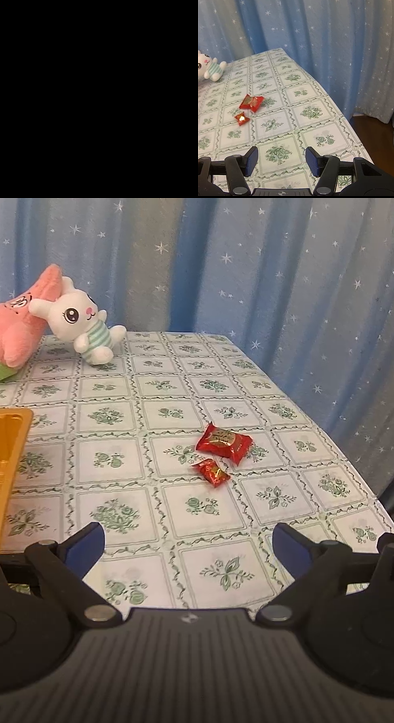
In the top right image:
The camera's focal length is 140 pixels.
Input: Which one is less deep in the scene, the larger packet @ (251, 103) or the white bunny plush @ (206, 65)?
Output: The larger packet
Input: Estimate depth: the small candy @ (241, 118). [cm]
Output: 34.9 cm
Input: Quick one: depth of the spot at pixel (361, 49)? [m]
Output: 0.852 m
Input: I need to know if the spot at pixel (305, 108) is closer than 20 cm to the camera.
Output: No
